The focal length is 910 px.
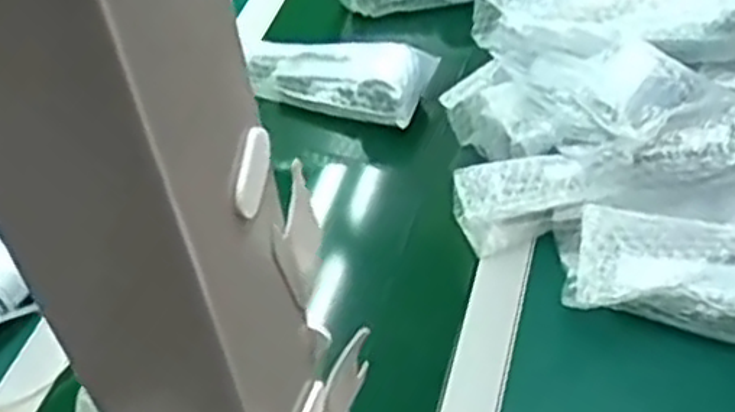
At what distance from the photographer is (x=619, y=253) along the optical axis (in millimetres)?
676

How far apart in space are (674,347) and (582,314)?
74 millimetres

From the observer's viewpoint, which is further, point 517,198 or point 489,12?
point 489,12

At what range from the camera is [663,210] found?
691 mm

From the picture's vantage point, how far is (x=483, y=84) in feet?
2.695

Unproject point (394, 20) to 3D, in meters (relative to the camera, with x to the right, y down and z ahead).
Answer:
(0.031, -0.212, 1.054)

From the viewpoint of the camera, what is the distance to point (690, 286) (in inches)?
26.07

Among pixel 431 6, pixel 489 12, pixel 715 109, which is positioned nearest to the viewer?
pixel 715 109

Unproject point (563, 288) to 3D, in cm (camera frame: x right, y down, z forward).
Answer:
(15.6, 6.5, 71.8)

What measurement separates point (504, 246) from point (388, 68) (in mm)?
228

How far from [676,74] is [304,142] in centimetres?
39.5

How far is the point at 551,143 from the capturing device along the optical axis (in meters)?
0.787

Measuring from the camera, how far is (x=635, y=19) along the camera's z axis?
73.9 centimetres

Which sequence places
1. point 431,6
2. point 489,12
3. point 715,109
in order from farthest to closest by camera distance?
point 431,6 > point 489,12 > point 715,109

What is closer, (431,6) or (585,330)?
(585,330)

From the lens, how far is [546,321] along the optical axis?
0.692 m

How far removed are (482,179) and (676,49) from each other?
0.182 metres

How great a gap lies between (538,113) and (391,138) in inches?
6.77

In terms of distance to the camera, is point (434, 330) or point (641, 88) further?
point (434, 330)

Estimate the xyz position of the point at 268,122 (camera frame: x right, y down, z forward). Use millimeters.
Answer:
(-103, -87, 951)

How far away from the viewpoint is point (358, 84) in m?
0.880

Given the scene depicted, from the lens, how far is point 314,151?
95.9cm

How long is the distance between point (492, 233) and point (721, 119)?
0.649 ft
